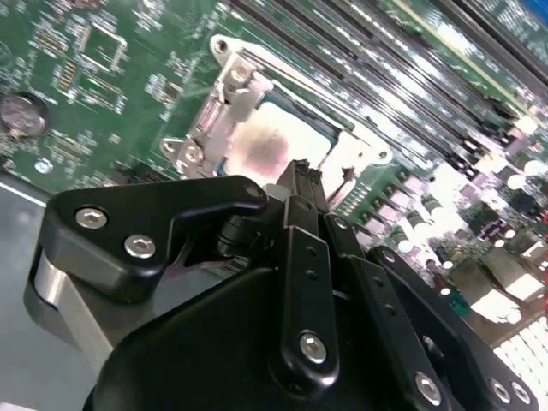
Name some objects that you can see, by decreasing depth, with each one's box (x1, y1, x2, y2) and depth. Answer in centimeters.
1. black RAM slot: [273, 0, 462, 144]; 16.4 cm
2. metal CPU socket: [160, 36, 391, 196]; 16.0 cm
3. green motherboard: [0, 0, 548, 247]; 15.8 cm
4. black RAM slot: [436, 0, 548, 104]; 15.2 cm
5. black RAM slot: [453, 0, 548, 85]; 14.4 cm
6. black RAM slot: [314, 0, 492, 123]; 14.3 cm
7. black RAM slot: [229, 0, 451, 158]; 14.1 cm

